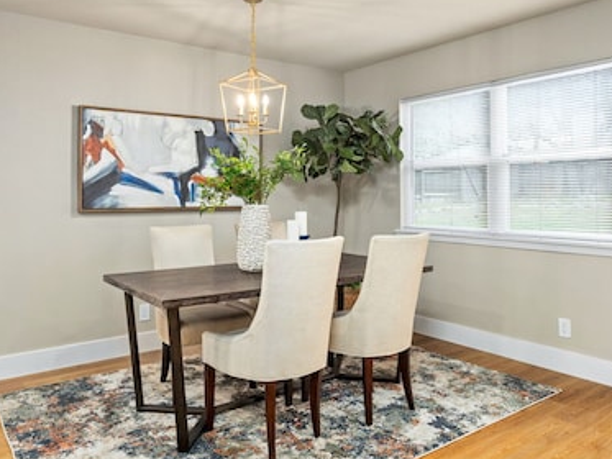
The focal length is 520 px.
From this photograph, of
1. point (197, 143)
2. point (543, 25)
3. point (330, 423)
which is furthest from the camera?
point (197, 143)

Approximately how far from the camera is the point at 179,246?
346cm

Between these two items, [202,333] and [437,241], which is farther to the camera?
[437,241]

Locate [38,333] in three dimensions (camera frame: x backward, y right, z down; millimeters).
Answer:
(-3639, -1839, 707)

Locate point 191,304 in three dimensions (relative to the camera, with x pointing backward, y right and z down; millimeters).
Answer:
(-2304, -503, 321)

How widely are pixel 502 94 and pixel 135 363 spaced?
3.13 m

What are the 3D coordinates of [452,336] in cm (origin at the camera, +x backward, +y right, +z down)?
(-423, 117, 85)

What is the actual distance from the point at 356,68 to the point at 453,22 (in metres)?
1.48

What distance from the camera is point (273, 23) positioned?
3.64 m

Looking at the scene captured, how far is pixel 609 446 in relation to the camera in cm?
252

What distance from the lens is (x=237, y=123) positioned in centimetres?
440

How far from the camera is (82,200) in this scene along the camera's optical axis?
12.2 ft

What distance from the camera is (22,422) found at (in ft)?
9.26

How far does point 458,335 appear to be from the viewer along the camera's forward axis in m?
4.18

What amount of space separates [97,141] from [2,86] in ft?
2.25

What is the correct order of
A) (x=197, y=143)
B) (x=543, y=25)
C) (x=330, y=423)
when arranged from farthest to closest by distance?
1. (x=197, y=143)
2. (x=543, y=25)
3. (x=330, y=423)

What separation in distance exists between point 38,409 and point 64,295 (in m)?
0.94

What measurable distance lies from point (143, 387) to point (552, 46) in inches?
137

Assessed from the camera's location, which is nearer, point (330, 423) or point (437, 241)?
point (330, 423)

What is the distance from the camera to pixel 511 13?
347 centimetres

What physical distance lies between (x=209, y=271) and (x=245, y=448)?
99 cm

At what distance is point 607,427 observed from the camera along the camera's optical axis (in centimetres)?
272
